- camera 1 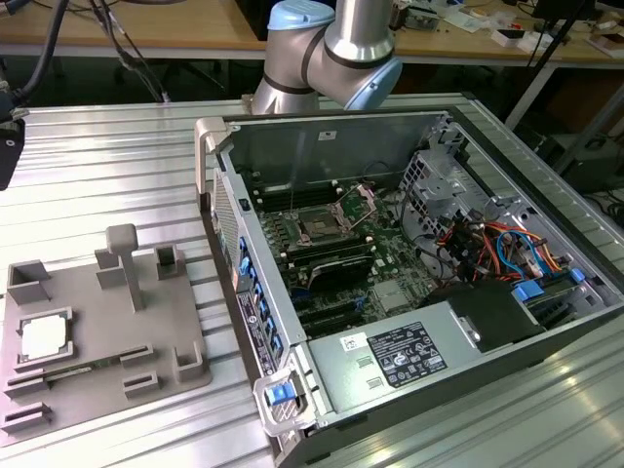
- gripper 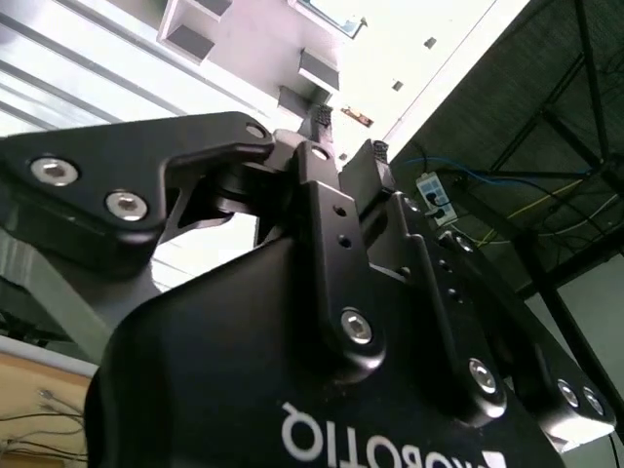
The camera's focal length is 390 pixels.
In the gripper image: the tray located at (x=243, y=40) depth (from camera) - 296 mm
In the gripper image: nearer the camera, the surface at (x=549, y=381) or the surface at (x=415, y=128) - the surface at (x=549, y=381)
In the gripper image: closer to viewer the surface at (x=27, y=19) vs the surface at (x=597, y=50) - the surface at (x=27, y=19)
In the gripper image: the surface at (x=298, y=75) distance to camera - 313 mm
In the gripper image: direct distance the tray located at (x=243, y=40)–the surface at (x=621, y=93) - 1304 mm
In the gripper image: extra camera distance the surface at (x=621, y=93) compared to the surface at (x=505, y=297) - 1017 mm
